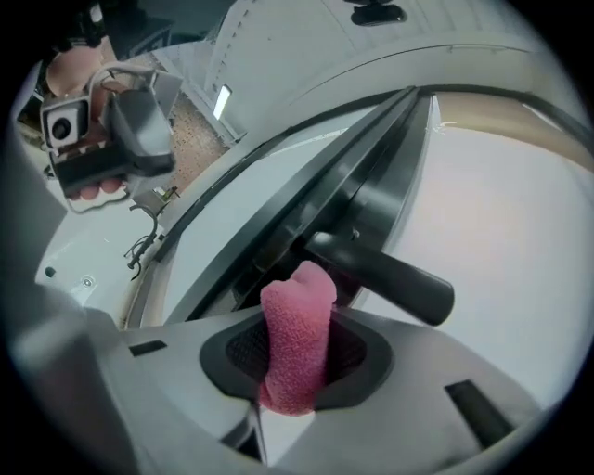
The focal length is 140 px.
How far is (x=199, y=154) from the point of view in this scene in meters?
2.60

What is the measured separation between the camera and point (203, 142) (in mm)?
2563

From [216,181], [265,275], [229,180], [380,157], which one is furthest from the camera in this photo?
[216,181]

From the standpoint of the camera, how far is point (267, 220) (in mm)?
191

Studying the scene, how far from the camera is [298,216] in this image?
188 mm

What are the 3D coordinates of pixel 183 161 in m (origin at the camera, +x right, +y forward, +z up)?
(-2.577, 2.434, 1.594)

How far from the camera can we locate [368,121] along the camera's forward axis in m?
0.28

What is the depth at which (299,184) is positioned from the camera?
21.6 centimetres

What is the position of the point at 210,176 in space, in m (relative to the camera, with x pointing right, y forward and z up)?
(-1.465, 2.030, 0.935)

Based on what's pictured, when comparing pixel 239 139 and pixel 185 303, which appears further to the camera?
pixel 239 139

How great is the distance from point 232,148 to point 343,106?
75.96 inches

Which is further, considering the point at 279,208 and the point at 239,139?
the point at 239,139

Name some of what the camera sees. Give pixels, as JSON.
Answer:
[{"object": "glass door", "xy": [501, 218]}, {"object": "pink cloth", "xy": [298, 341]}]

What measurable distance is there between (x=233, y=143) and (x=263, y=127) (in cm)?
123.6

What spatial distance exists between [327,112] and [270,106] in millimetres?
1020

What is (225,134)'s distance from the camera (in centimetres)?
267.9

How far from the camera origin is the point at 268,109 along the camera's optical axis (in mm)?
1709

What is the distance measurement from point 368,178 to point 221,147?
3.82 metres
